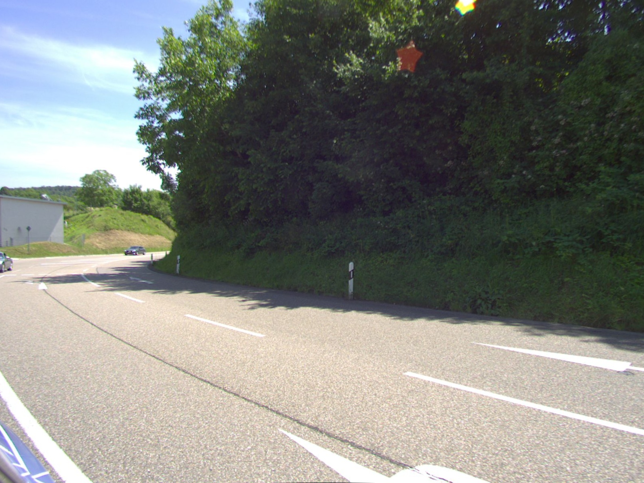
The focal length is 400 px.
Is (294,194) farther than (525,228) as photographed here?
Yes

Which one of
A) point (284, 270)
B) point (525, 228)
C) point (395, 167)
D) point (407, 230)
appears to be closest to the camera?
point (525, 228)

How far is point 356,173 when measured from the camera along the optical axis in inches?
612

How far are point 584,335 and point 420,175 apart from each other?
8.96 m

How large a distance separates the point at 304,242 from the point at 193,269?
33.3 feet

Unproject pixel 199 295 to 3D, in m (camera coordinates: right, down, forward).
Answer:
(-4.84, 2.07, 15.94)

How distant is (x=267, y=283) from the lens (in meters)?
16.2

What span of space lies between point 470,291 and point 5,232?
60974 millimetres

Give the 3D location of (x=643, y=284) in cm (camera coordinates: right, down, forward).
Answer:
(637, 83, 787)

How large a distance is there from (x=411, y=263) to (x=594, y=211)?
15.9ft

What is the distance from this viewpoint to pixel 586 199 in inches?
432

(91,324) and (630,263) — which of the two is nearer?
(630,263)

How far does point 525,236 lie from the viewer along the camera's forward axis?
10.6 metres

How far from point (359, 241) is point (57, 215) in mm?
55855

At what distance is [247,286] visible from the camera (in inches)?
665

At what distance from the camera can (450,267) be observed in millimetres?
11246

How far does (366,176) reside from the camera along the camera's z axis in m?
14.9

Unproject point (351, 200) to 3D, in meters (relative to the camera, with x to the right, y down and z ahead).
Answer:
(1.34, -1.78, 17.92)

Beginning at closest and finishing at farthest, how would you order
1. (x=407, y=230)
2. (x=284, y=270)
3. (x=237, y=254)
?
(x=407, y=230) < (x=284, y=270) < (x=237, y=254)

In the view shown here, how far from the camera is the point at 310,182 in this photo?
1877 centimetres

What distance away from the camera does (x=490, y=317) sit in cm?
896

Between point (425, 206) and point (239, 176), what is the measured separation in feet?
37.6

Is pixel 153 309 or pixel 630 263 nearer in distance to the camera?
pixel 630 263
